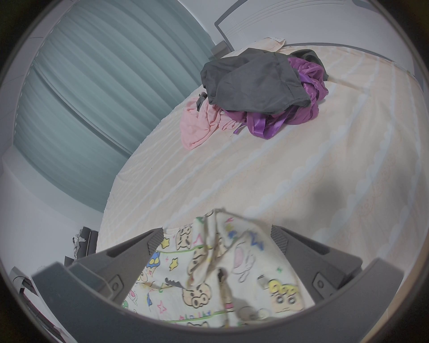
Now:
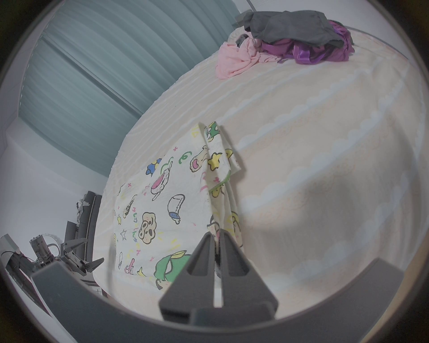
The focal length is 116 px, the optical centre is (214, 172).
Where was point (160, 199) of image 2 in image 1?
[138, 283]
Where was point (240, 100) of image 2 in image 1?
[191, 196]
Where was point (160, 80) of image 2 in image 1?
[145, 121]
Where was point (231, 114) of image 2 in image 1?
[183, 213]
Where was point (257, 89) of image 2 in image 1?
[206, 183]
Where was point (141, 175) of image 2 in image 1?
hidden
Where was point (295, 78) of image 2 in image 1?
[243, 171]
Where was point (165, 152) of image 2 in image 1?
[142, 229]
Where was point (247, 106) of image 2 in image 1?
[195, 207]
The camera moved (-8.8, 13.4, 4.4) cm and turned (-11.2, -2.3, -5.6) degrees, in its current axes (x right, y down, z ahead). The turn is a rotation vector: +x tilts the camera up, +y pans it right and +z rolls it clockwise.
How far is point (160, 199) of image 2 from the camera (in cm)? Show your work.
In image 1: (138, 283)
Lens distortion: too large to triangulate
Estimated depth ≈ 14.5 cm
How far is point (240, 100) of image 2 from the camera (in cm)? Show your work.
In image 1: (191, 196)
Lens distortion: too large to triangulate
Estimated depth ≈ 19.5 cm
